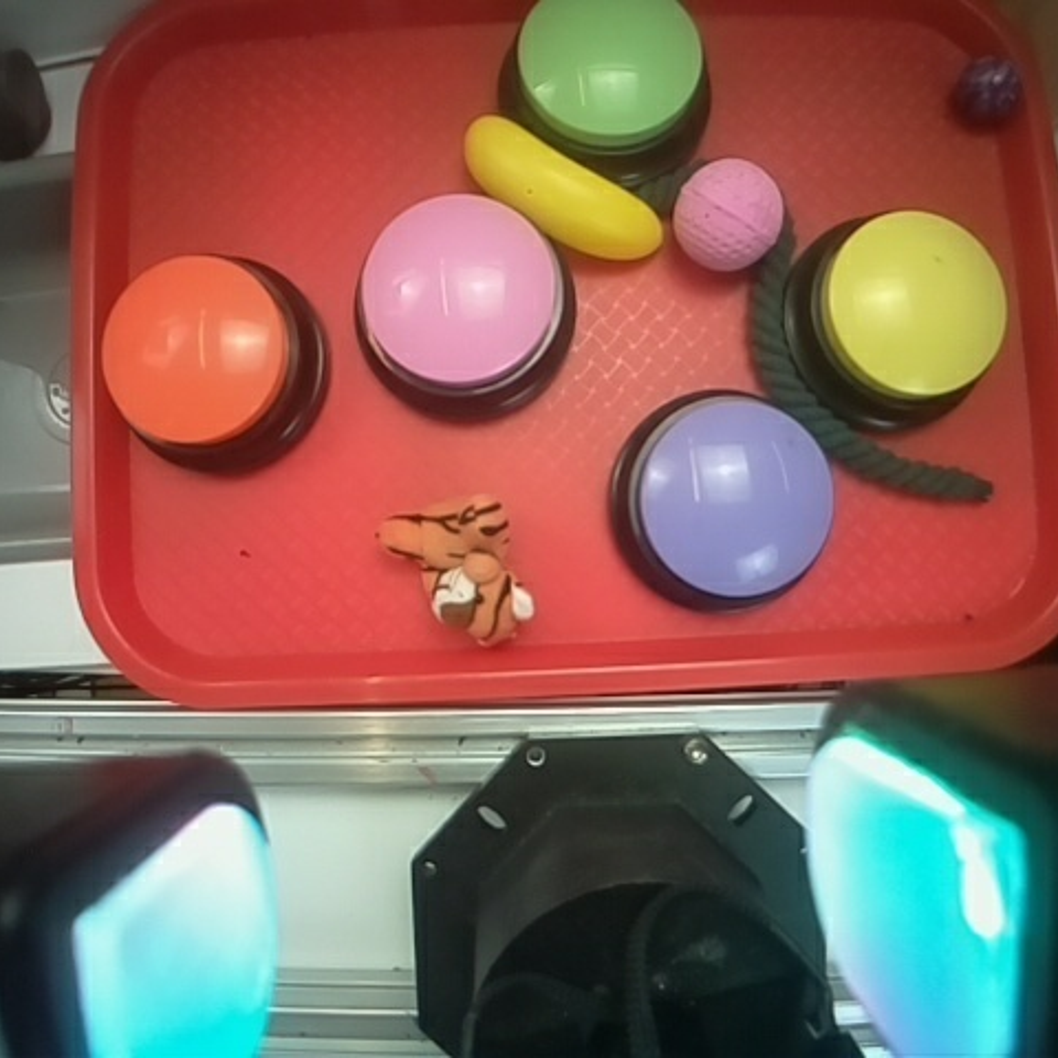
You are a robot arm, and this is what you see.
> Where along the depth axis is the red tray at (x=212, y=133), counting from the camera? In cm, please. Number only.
30
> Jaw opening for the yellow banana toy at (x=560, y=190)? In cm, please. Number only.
3
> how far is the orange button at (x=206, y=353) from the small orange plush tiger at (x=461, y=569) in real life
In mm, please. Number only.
122
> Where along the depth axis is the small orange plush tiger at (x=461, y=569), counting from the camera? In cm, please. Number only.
26
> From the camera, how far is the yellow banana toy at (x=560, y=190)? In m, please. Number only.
0.27
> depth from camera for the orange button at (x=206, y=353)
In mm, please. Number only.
260
